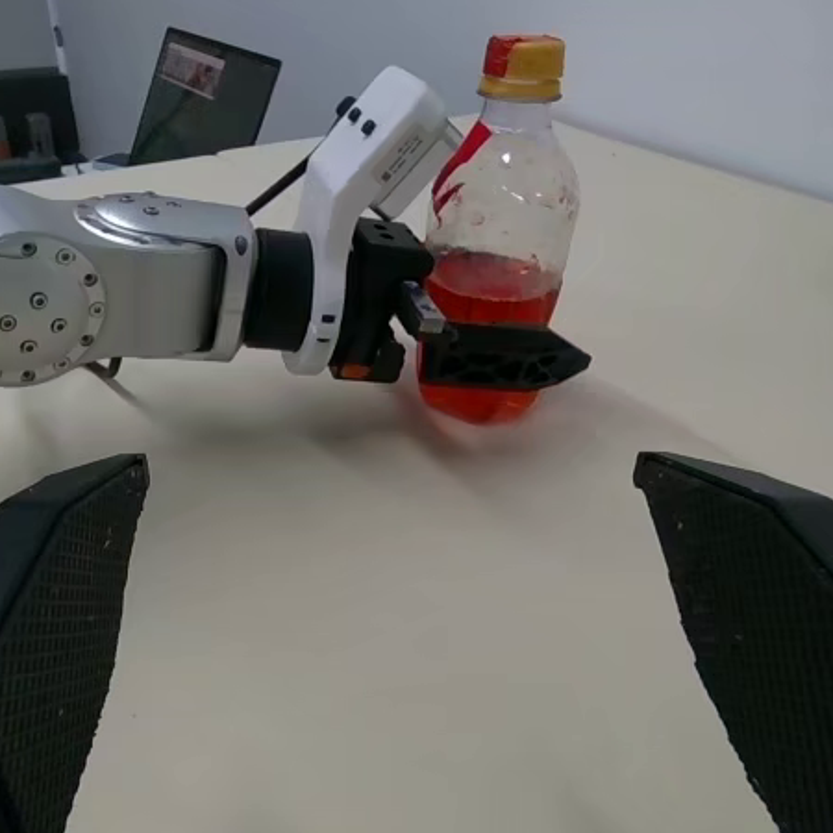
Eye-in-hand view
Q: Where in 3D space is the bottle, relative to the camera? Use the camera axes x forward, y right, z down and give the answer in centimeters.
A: (27.9, 7.2, -8.2)
